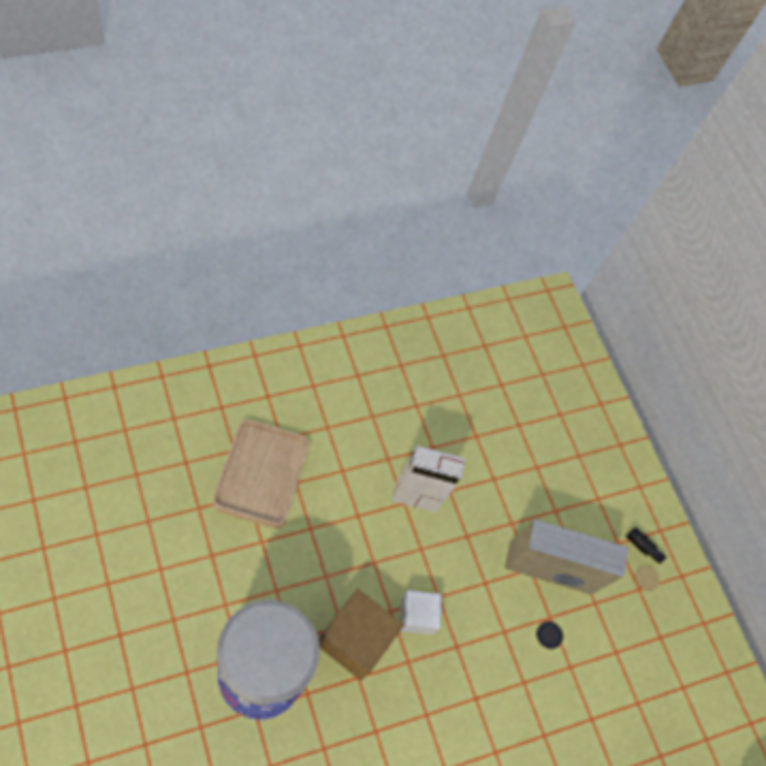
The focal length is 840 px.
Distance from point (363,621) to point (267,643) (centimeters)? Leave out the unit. 11.1
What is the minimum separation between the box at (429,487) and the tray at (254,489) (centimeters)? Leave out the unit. 8.0
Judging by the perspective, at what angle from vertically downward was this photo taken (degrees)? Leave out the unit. 29
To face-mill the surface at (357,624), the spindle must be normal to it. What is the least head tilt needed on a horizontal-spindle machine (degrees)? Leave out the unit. 90
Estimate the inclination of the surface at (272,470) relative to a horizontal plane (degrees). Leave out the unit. 0
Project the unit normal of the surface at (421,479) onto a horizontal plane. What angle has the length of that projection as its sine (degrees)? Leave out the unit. 90
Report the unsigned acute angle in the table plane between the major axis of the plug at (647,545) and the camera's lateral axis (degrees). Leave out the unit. 44
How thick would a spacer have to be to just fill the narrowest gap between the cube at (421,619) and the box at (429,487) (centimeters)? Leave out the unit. 7.7
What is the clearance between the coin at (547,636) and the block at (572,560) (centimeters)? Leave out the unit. 3.2
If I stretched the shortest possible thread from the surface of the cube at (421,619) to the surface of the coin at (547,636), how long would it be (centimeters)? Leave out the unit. 8.6
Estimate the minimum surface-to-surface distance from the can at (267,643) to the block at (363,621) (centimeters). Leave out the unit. 1.6
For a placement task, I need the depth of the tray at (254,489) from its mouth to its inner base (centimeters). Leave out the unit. 0.8
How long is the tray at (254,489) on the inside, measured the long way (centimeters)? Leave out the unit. 8.0
